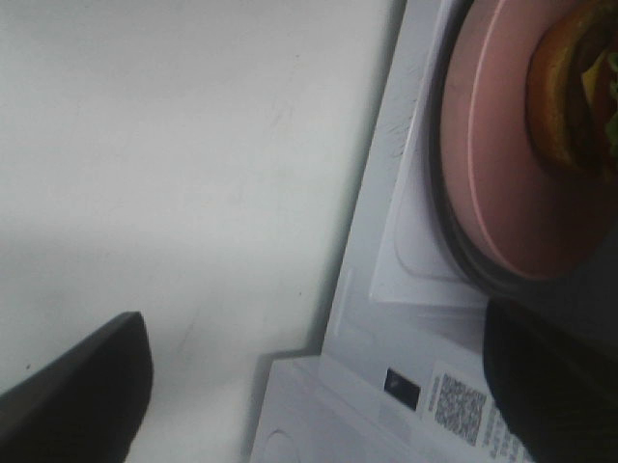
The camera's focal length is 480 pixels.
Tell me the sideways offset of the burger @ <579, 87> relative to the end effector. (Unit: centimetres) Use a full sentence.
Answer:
Relative to the jaws, the side-to-side position of the burger @ <579, 87> is 14.2 centimeters right.
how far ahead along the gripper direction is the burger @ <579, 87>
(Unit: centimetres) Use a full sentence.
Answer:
To be level with the burger @ <579, 87>, the gripper must still advance 15.3 centimeters.
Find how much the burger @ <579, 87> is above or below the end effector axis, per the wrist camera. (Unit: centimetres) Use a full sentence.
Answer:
Measured in the wrist cam image, the burger @ <579, 87>'s vertical distance from the end effector's aim line is 4.4 centimeters up.
